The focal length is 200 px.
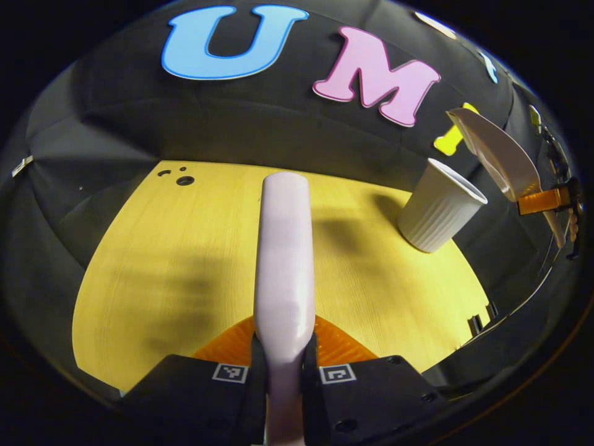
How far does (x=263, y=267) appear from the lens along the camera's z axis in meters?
0.11

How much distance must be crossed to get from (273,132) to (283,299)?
51.7 cm

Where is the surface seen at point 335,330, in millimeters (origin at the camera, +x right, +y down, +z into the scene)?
(25, 76, 106)

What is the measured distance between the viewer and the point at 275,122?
18.36 inches

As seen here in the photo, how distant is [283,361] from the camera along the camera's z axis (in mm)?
82

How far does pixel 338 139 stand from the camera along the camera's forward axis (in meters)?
0.53

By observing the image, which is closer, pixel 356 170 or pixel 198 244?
pixel 198 244

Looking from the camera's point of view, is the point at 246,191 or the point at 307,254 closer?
the point at 307,254

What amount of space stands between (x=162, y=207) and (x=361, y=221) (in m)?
0.51

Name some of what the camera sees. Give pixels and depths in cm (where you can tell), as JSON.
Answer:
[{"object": "small pale lilac broom", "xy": [284, 267], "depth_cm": 10.9}, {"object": "bin", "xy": [439, 207], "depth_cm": 40.9}, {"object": "yellow table", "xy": [164, 260], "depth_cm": 28.9}, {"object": "dustpan", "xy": [495, 152]}]

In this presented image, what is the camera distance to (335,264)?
389mm

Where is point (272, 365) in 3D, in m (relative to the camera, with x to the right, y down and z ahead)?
(-0.011, 0.087, 0.080)

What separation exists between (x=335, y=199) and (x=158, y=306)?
531 millimetres

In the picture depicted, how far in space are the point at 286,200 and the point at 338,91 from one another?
459 millimetres

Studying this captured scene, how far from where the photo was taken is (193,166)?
1.782ft

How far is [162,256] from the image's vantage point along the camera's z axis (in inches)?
11.54

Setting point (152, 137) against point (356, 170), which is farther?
point (356, 170)

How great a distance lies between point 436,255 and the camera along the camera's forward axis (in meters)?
0.51
